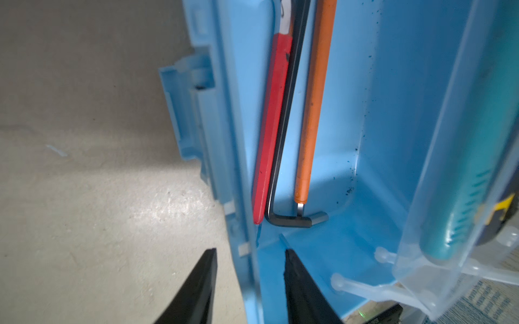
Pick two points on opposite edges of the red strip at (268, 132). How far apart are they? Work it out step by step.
Physical size ~ 12.9 cm
Edges: (256, 223), (283, 34)
Size in the image = sqrt((283 - 256)**2 + (223 - 34)**2) = 191 px
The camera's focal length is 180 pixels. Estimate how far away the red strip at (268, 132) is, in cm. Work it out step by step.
Distance = focal length * physical size / size in the image = 180 * 12.9 / 191 = 12.2 cm
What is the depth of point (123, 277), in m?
0.14
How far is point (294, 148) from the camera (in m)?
0.15
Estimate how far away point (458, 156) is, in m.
0.08
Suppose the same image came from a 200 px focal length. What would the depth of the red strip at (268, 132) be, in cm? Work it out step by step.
Distance = focal length * physical size / size in the image = 200 * 12.9 / 191 = 13.5 cm
